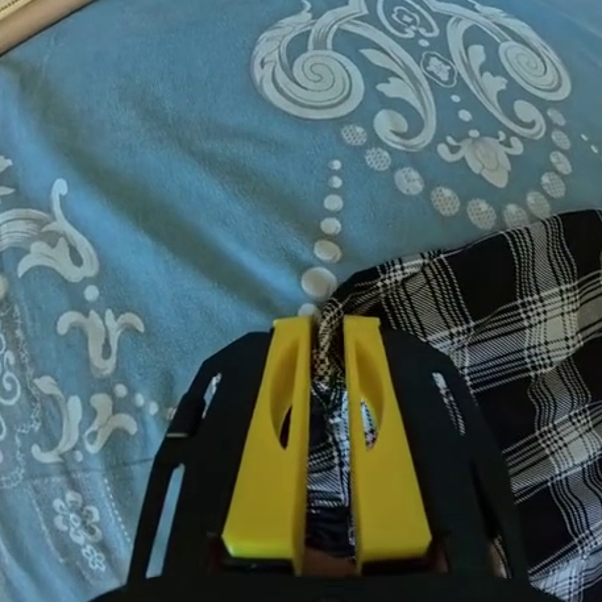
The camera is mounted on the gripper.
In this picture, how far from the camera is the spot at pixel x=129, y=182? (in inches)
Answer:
Looks like 9.7 inches.
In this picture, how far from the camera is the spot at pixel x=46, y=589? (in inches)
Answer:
Looks like 7.8 inches.
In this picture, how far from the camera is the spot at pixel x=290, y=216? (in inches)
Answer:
Looks like 9.4 inches.
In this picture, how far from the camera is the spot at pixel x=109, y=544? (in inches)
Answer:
Looks like 8.1 inches.
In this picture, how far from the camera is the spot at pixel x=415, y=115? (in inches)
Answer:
Looks like 9.8 inches.
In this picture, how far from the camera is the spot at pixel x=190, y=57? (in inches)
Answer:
Looks like 10.4 inches.
